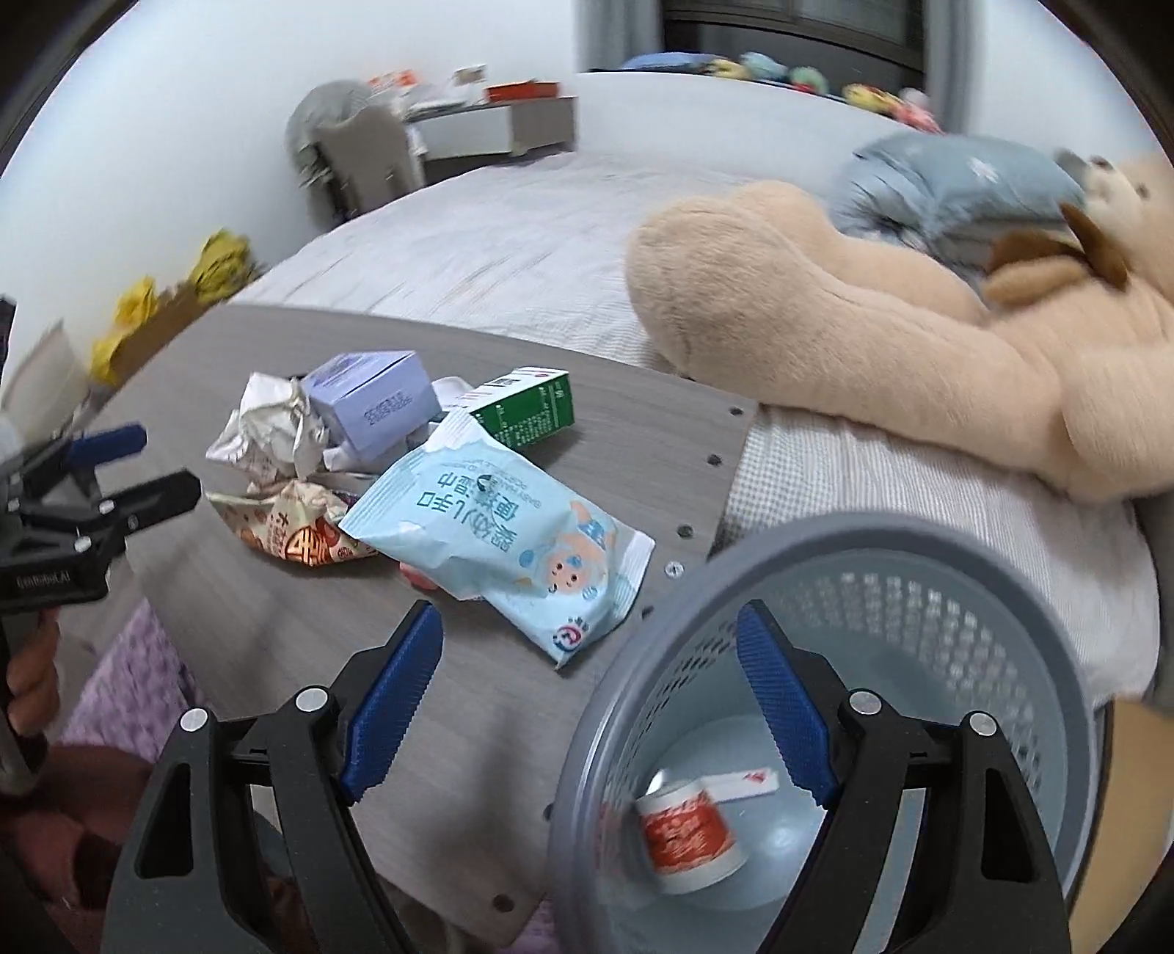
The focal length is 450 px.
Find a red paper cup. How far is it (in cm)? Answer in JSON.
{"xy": [690, 842], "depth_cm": 24.1}
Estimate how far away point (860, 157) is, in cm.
85.7
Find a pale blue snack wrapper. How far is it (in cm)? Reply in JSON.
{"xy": [486, 525], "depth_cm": 15.0}
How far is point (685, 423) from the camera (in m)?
0.255
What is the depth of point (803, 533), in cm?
17.1
